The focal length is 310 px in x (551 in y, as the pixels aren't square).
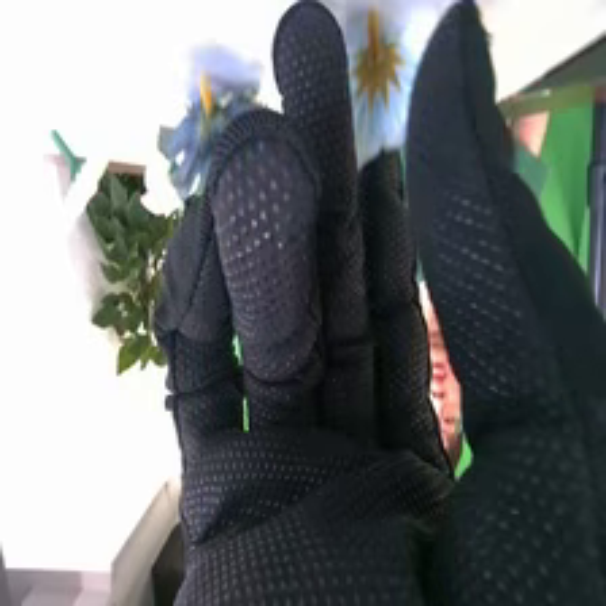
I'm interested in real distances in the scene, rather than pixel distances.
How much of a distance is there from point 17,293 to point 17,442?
0.509 m

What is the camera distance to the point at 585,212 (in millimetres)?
1033

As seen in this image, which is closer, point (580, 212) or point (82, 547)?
point (580, 212)

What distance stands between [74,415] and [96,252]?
59.1 cm

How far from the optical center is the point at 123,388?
206.5 centimetres

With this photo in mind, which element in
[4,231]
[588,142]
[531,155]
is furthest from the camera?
[4,231]

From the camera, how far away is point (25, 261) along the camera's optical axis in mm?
1709

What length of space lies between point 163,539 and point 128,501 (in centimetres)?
29.2

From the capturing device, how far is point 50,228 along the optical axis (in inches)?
68.87

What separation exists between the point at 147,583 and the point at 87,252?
129.9 cm

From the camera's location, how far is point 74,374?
189.0cm

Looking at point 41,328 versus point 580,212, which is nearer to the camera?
point 580,212

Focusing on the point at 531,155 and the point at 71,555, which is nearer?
the point at 531,155

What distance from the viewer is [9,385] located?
68.80 inches

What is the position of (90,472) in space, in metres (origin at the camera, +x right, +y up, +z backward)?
(-1.410, -0.632, -1.980)

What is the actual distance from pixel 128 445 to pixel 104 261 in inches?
28.54

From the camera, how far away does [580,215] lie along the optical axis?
40.62 inches

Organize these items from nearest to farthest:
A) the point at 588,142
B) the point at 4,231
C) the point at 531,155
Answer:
the point at 531,155
the point at 588,142
the point at 4,231

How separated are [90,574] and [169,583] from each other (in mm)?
468

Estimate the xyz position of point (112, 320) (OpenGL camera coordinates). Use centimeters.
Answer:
(-127.9, -7.5, -200.1)

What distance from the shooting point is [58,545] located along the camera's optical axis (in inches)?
75.65

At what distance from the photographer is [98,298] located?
6.376 feet

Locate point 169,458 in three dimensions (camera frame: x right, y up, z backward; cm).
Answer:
(-98.6, -64.1, -218.7)
